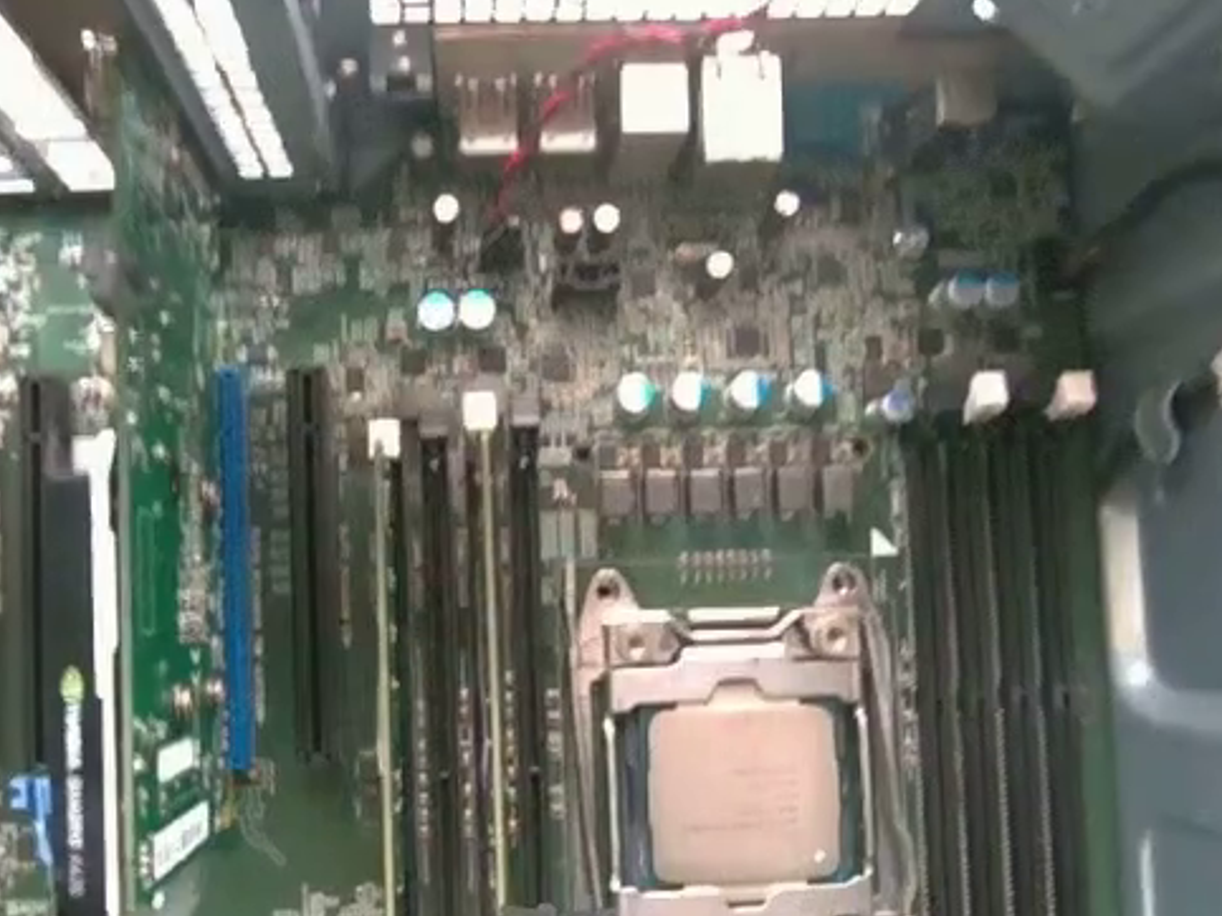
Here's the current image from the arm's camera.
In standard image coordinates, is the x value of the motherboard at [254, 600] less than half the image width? yes
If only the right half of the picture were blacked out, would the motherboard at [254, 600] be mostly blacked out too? no
